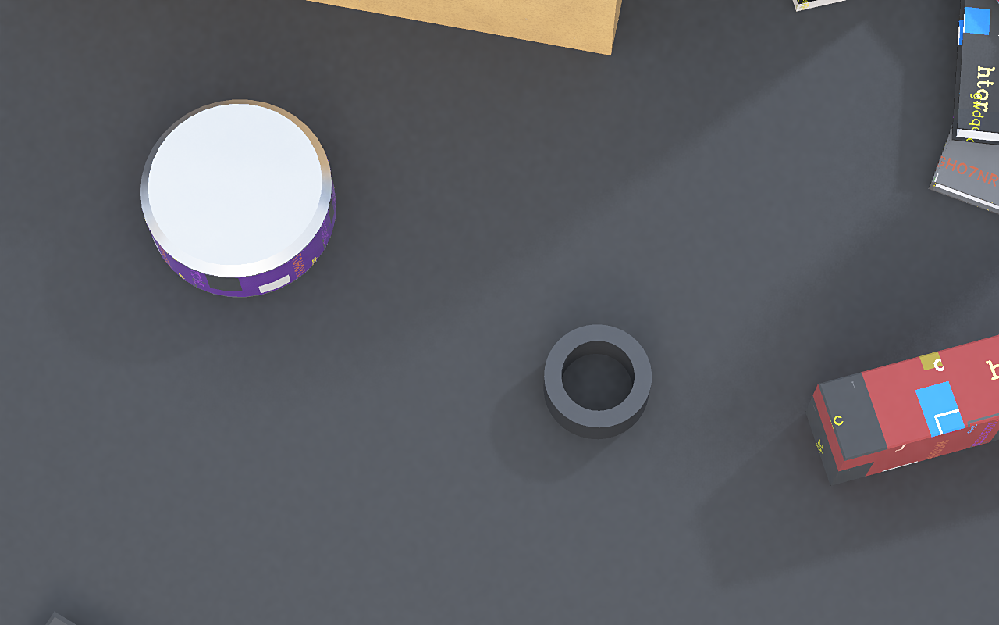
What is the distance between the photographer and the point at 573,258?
997 millimetres

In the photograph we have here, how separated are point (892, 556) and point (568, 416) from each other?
15.3cm

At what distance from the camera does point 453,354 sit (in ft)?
3.224

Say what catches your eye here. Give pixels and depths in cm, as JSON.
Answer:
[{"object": "can", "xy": [239, 198], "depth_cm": 97.0}]

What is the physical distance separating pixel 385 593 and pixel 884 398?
0.752 feet

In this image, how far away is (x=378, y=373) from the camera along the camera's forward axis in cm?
98.0

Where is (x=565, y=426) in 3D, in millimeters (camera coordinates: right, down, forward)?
(29, 50, 968)

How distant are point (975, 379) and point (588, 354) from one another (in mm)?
170

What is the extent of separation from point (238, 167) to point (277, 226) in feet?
0.110

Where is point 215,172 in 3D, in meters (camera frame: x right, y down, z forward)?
(-0.126, -0.062, 0.974)

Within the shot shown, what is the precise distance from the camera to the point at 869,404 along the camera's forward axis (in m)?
0.929

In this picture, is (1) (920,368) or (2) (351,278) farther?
(2) (351,278)

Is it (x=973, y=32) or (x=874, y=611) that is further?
(x=973, y=32)

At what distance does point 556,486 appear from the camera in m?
0.963

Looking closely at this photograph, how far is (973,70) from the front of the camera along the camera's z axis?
1.000m

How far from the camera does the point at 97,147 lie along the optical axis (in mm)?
1016

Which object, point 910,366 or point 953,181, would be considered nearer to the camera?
point 910,366

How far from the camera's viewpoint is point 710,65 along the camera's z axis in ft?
3.372
